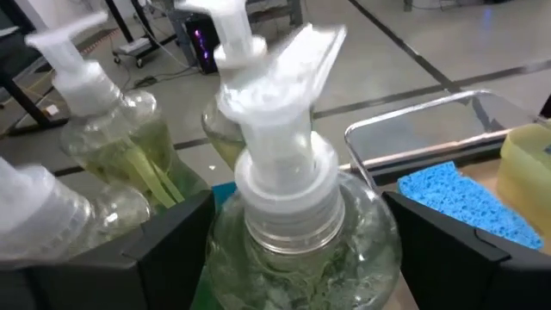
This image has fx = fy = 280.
<question>In this picture, how far from the camera is the point at <110, 50>?</question>
<answer>~3.90 metres.</answer>
<question>Is the point at <386, 94> nearer to the point the photo was taken from than the point at <65, 56>?</question>
<answer>Nope.</answer>
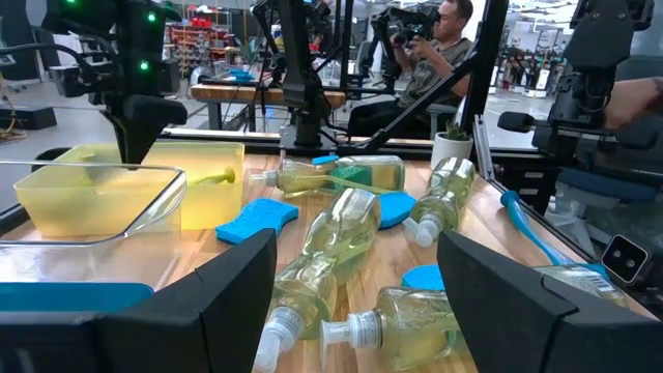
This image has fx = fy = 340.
<question>In this picture, how far from the camera is the point at <555, 141>?</question>
<answer>~0.83 metres.</answer>
<question>Is the point at <96, 287> nearer to the point the photo was taken from than the point at <468, 135>?</question>
<answer>Yep.</answer>
